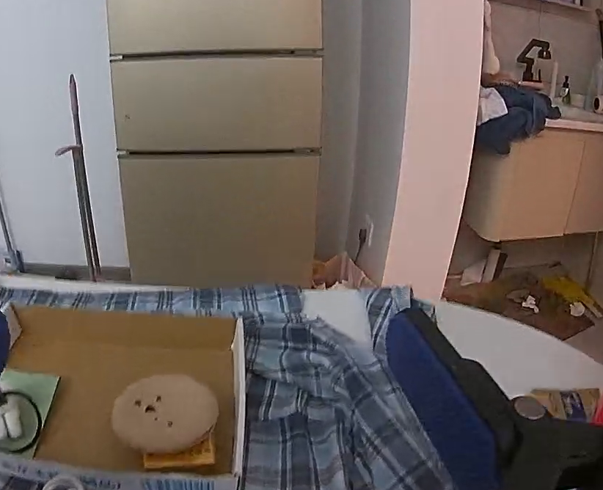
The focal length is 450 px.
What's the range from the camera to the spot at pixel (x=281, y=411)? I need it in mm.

378

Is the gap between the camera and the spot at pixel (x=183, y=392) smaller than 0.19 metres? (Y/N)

N

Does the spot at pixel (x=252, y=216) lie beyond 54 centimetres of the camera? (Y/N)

Y

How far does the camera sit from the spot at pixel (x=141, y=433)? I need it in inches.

11.7

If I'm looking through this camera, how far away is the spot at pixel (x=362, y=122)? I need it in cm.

159.7

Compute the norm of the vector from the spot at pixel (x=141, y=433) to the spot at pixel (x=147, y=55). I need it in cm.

92.7

